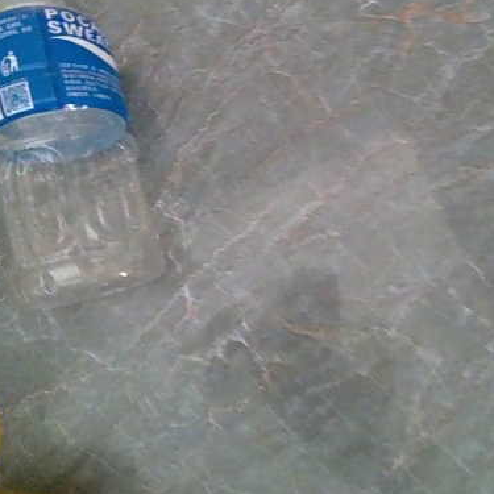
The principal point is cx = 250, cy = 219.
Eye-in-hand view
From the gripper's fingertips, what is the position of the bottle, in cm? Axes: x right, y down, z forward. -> (-7.9, -7.8, 10.7)
